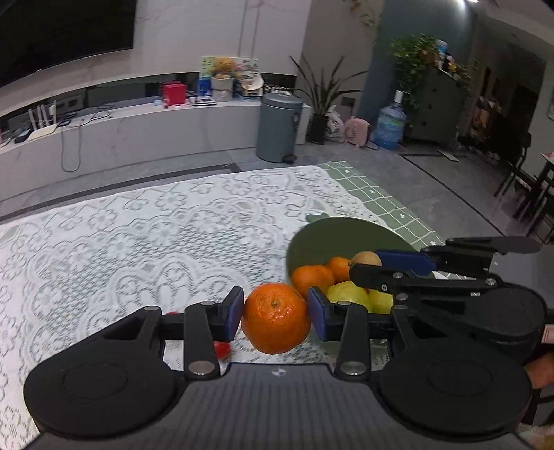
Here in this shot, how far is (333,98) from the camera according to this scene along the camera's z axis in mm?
1734

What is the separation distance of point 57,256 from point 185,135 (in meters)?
1.279

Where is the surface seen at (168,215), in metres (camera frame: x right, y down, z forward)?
(-0.194, -0.029, 0.426)

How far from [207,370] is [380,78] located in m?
2.697

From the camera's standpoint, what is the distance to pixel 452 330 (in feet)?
0.228

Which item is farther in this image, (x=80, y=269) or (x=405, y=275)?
(x=80, y=269)

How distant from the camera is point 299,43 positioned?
1.553 m

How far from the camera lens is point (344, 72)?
1866 millimetres

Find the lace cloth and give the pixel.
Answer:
(138, 235)

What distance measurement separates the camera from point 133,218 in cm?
40.1

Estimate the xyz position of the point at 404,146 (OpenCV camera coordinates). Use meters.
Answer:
(1.345, -0.915, 2.426)

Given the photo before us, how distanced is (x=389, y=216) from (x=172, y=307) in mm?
459

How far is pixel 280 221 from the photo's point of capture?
1.502 ft

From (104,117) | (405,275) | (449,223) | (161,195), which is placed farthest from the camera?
(449,223)

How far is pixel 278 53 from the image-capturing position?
1549 millimetres

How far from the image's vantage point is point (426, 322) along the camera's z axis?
0.260 ft

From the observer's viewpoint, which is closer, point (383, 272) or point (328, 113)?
point (383, 272)

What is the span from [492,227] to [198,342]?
221.2 cm
